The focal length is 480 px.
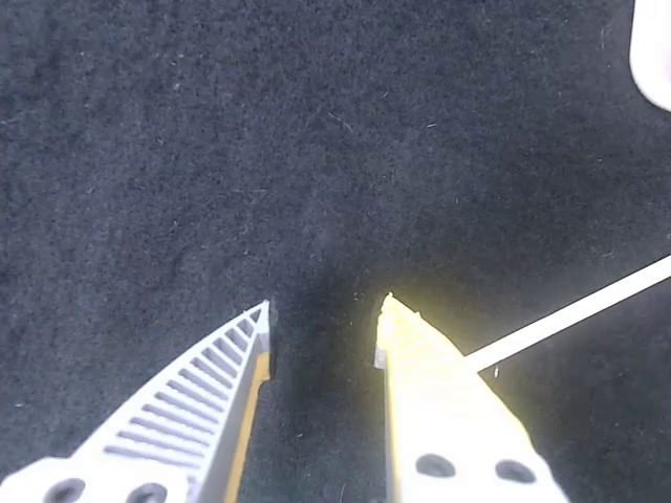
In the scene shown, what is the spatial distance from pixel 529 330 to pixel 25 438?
6.21 inches

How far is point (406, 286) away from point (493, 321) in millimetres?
31

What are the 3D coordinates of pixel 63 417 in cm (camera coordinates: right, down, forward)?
(-7.6, 5.0, 14.0)

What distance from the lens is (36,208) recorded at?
0.15 metres

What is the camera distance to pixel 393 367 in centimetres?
10.2

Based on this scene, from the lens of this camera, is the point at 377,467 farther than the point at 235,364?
Yes

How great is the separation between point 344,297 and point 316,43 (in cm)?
8.3

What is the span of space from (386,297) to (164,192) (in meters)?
0.08

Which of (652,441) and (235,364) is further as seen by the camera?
(652,441)

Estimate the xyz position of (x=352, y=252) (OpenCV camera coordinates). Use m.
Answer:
(0.009, 0.002, 0.152)

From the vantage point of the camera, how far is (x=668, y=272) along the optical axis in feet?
0.53

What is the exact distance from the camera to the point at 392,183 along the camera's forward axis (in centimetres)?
15.5

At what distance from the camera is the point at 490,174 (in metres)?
0.16

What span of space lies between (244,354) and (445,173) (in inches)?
3.51

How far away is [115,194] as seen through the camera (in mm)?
148

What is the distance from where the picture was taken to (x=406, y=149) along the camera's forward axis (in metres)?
0.16

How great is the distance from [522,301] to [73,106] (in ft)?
0.51

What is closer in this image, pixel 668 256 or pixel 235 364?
pixel 235 364

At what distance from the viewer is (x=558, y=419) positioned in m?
0.16

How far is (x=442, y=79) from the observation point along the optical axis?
0.523 ft

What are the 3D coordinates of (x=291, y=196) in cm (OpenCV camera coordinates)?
(-1.0, -1.6, 15.2)
